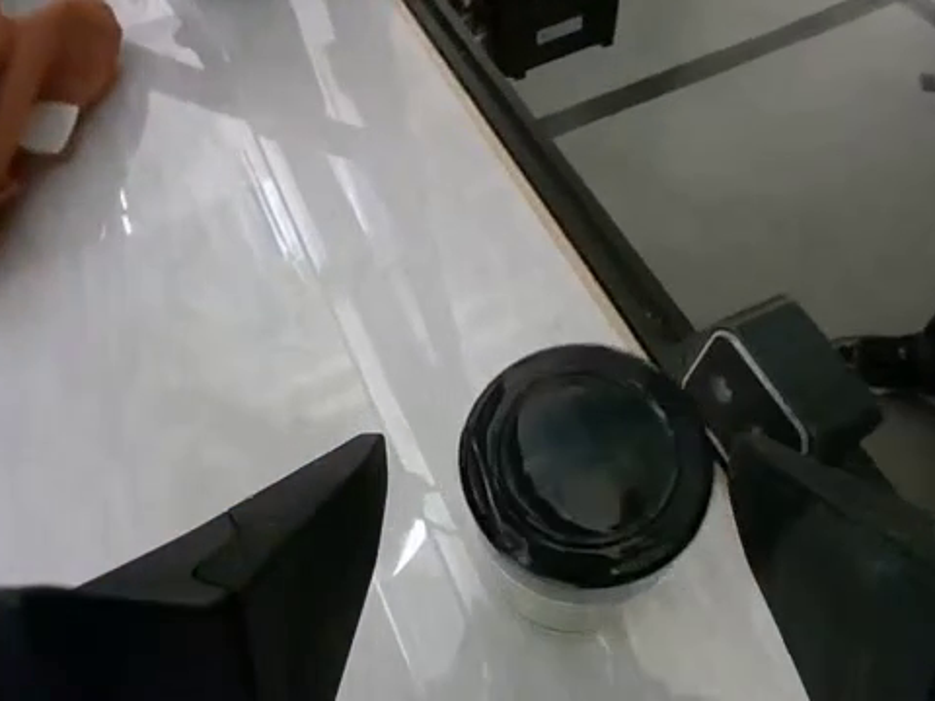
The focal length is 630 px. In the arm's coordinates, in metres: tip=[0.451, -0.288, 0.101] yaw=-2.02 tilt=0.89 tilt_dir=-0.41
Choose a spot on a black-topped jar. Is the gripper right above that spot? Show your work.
Black-topped jar: pixel (585, 468)
Spot straight below the gripper: (564, 471)
Offset right in the picture ≈ 0.004 m
Offset up in the picture ≈ 0.001 m
Picture right, in the arm's axes = (cos(yaw), sin(yaw)) = (cos(-2.02), sin(-2.02)) = (-0.434, -0.901)
Picture up, in the arm's axes = (-sin(yaw), cos(yaw)) = (0.901, -0.434)
Move = offset right · picture right + offset up · picture up = 0.004 · (-0.434, -0.901) + 0.001 · (0.901, -0.434) = (-0.001, -0.004) m
Target = tip + move = (0.451, -0.288) + (-0.001, -0.004) = (0.450, -0.292) m
Distance to move = √((-0.001)² + (-0.004)²) = 0.004 m
Lined up (within 0.02 m)? 0.004 < 0.02, so yes
